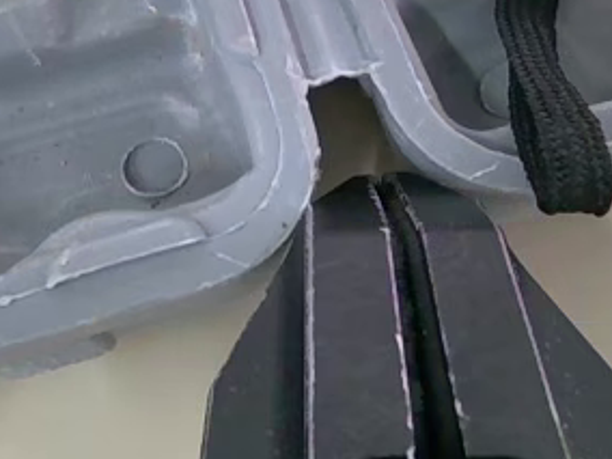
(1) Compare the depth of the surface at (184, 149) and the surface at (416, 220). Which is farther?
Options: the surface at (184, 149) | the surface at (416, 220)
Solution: the surface at (184, 149)
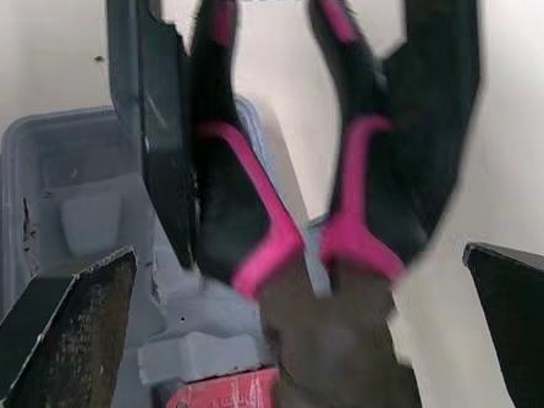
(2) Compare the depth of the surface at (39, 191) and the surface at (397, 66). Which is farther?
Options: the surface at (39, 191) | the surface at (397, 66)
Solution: the surface at (39, 191)
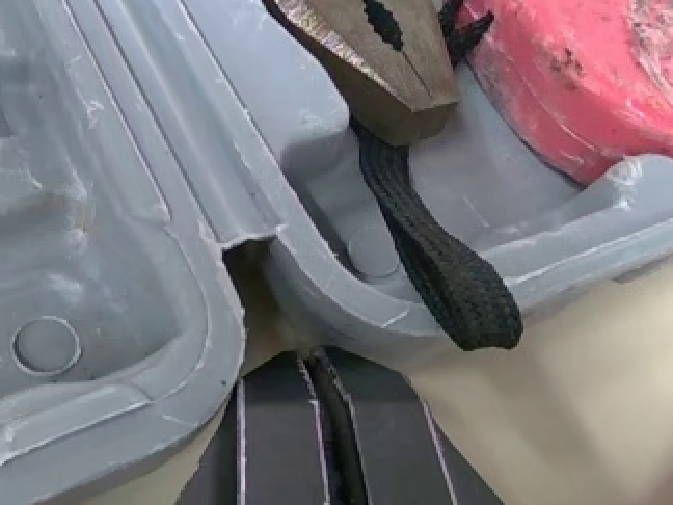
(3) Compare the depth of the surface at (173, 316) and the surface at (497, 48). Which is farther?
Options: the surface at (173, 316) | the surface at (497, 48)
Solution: the surface at (497, 48)
